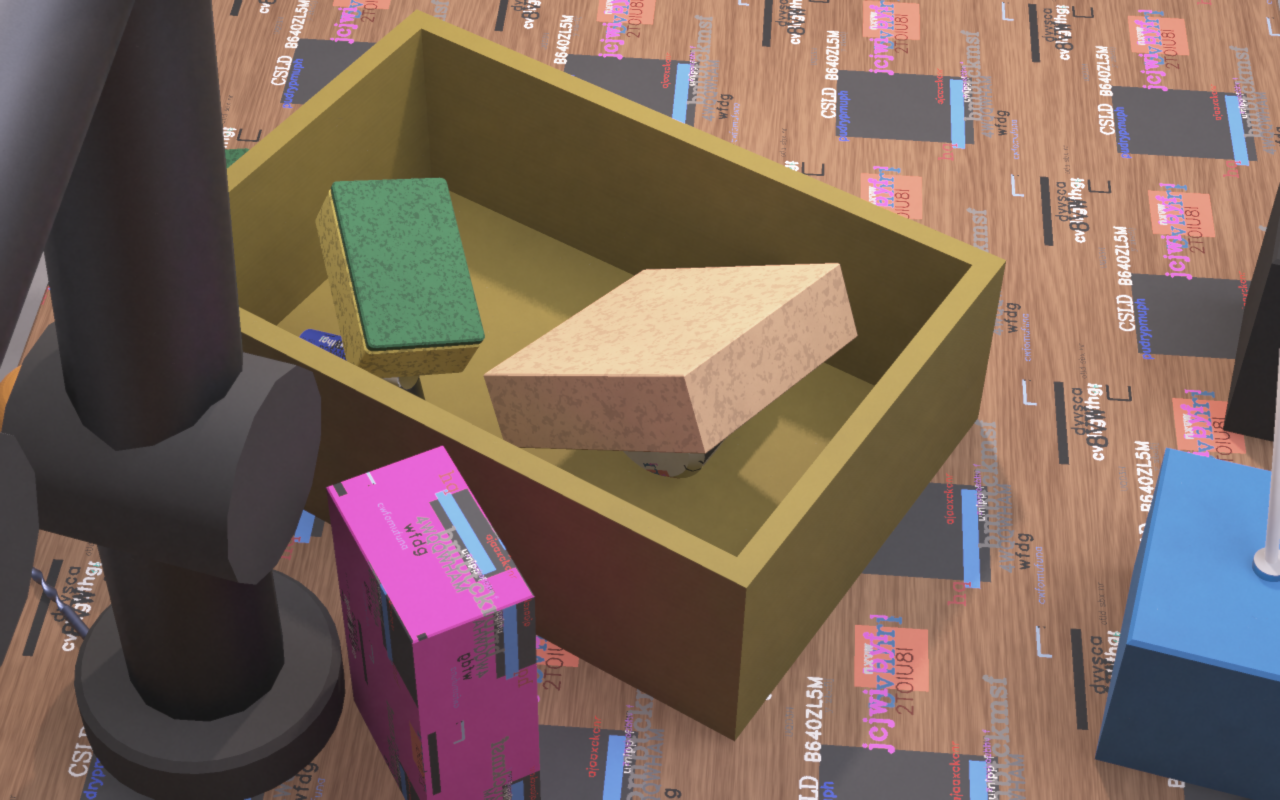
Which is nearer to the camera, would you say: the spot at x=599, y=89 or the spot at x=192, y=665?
the spot at x=192, y=665
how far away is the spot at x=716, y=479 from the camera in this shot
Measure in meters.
about 1.2 meters
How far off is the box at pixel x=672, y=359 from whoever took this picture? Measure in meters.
about 1.1 meters
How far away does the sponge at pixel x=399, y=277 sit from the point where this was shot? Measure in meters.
about 1.2 meters
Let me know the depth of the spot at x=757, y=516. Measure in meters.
about 1.2 meters
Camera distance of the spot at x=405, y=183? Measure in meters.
about 1.2 meters
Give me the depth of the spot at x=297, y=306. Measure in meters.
about 1.3 meters
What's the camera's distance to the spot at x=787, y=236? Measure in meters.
about 1.2 meters
